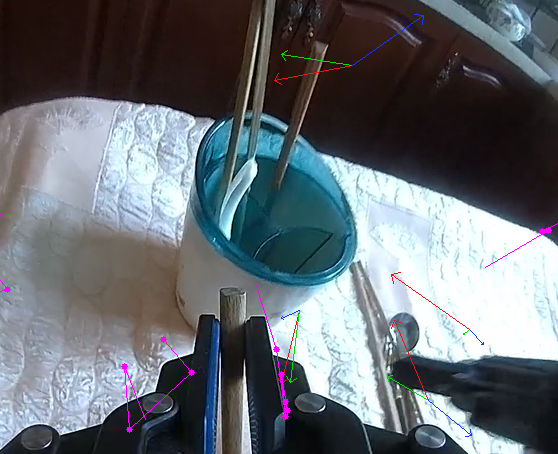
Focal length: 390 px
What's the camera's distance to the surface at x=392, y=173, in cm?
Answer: 120.9
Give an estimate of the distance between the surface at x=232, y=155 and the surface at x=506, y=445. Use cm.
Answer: 41.7
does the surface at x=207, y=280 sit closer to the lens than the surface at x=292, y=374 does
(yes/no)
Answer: no
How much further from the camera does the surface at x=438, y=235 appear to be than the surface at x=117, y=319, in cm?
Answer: 20.5
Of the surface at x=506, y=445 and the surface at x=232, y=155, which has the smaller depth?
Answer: surface at x=232, y=155
